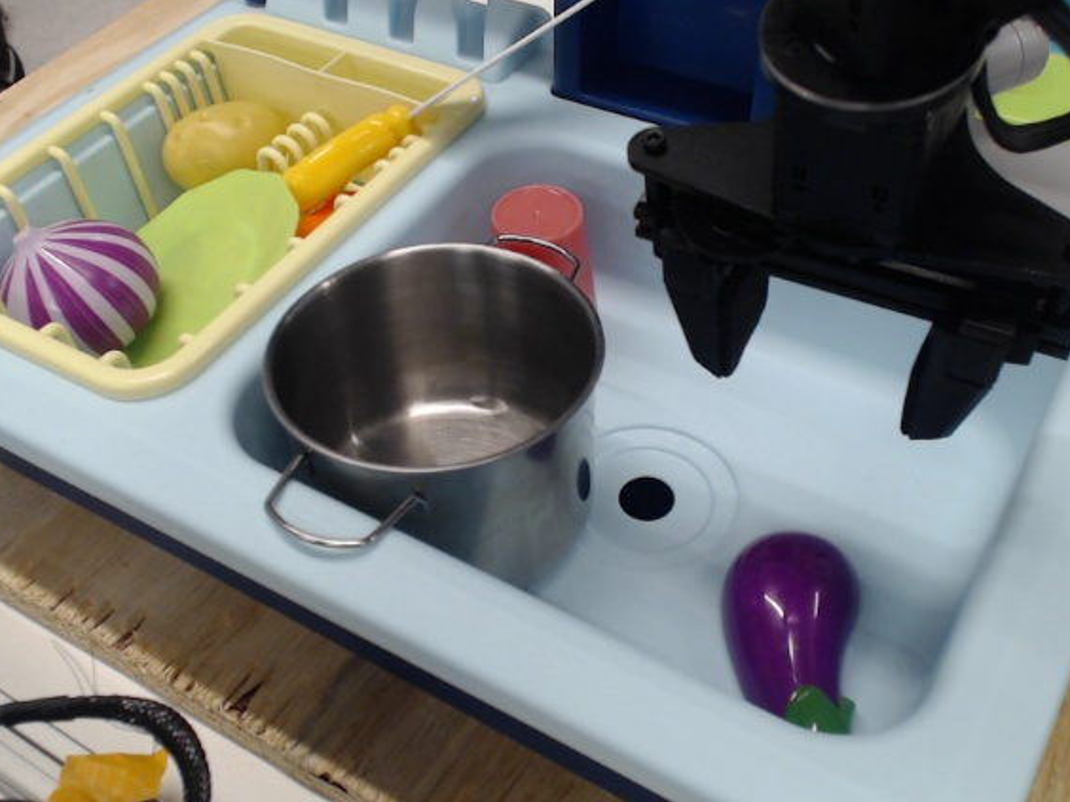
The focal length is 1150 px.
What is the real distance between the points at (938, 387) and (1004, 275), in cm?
3.1
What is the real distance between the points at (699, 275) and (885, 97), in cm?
7.8
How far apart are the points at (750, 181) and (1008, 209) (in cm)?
5.3
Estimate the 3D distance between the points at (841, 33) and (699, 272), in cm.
7.8
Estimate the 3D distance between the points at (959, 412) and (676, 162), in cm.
8.6
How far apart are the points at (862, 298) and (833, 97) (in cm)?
7.3
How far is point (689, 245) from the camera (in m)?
0.26
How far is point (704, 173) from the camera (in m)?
0.25
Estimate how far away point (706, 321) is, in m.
0.28
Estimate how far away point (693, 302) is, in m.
0.28
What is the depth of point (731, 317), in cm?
28.6
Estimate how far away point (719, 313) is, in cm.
27.5
